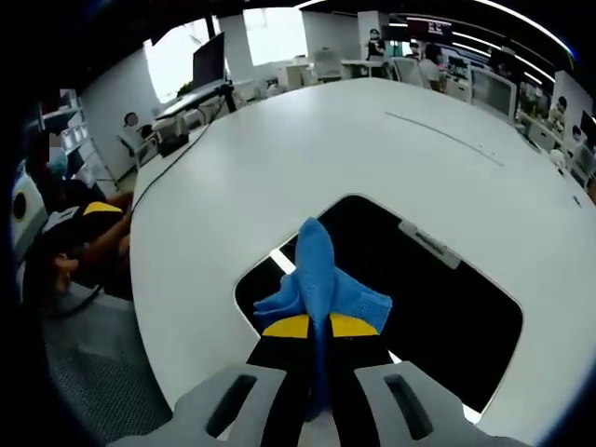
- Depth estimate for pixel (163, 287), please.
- The z-distance from the camera to pixel (163, 287) is 0.162 m.
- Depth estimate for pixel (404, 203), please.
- The z-distance from the camera to pixel (404, 203) is 0.193 m.
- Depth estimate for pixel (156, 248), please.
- The z-distance from the camera to pixel (156, 248) is 0.199 m.
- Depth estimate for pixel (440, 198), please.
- The z-distance from the camera to pixel (440, 198) is 0.191 m.
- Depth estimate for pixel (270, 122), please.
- The z-distance from the camera to pixel (270, 122) is 0.404 m.
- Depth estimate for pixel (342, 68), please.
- The z-distance from the camera to pixel (342, 68) is 2.430 m.
